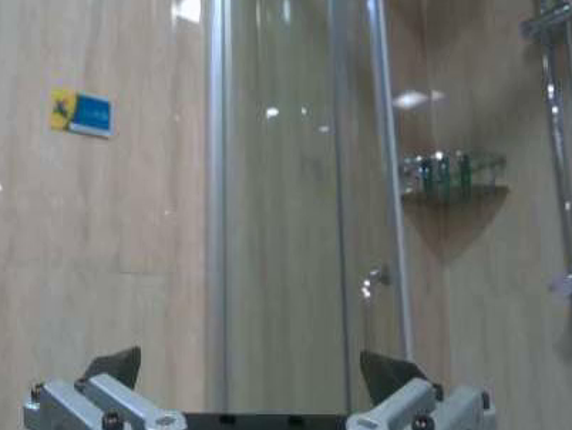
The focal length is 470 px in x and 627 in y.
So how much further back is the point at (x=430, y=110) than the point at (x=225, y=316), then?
63.8 centimetres
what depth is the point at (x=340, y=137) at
75.6 centimetres
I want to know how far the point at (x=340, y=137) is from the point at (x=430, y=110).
94.2 centimetres
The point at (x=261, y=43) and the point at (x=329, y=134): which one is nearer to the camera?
The point at (x=329, y=134)
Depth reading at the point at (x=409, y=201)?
144.6 centimetres
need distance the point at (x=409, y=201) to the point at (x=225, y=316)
71.7 centimetres
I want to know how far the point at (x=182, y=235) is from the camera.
97.2 centimetres
